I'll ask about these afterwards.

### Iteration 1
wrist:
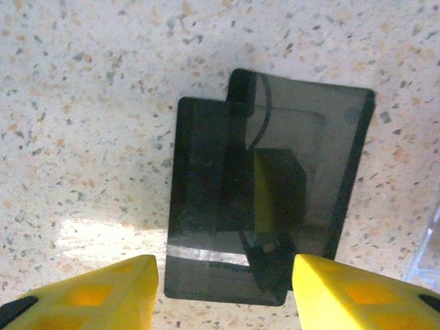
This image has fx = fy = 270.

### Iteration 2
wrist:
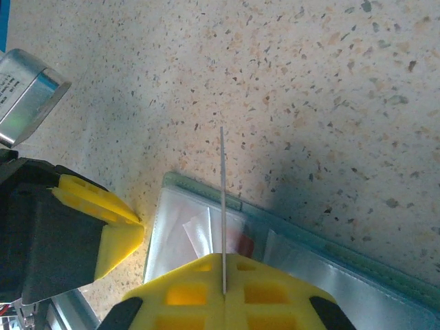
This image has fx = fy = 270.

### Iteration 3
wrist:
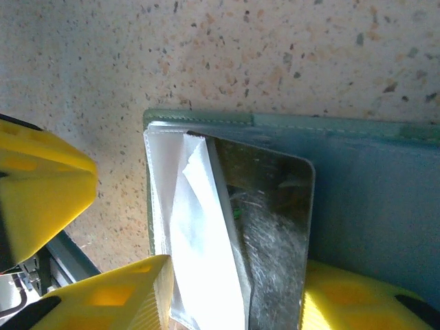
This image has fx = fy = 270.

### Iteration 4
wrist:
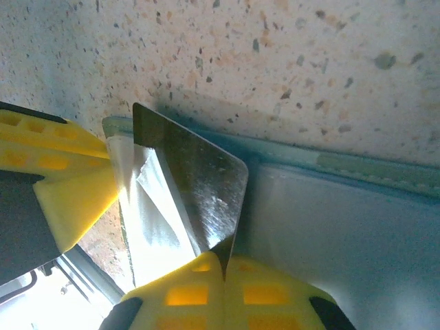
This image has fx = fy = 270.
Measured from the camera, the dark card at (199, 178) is nine centimetres away.
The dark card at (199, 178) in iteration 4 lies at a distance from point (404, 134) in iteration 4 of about six centimetres.
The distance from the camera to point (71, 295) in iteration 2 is twenty-eight centimetres.
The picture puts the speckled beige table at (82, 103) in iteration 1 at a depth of ten centimetres.
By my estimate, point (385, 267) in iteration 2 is ten centimetres from the camera.
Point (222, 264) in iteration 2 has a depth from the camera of eight centimetres.
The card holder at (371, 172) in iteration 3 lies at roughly seven centimetres from the camera.
